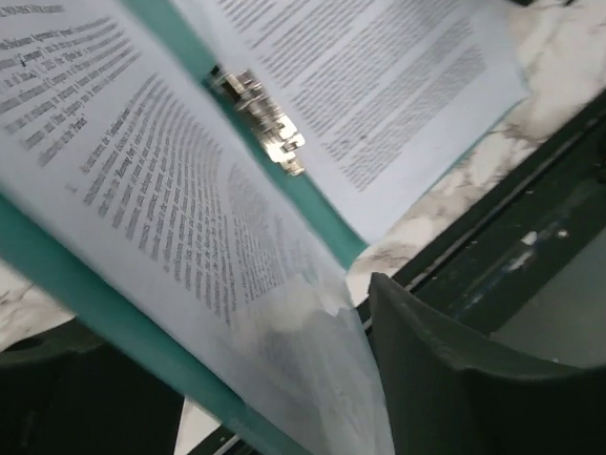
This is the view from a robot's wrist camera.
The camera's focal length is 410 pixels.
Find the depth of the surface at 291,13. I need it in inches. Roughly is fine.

~12 in

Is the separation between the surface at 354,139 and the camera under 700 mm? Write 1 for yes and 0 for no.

1

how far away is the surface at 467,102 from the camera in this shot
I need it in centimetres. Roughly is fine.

~37 cm

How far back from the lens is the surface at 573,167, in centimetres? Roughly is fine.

~44 cm

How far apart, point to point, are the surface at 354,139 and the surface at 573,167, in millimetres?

~272 mm

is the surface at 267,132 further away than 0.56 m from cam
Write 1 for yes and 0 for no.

0

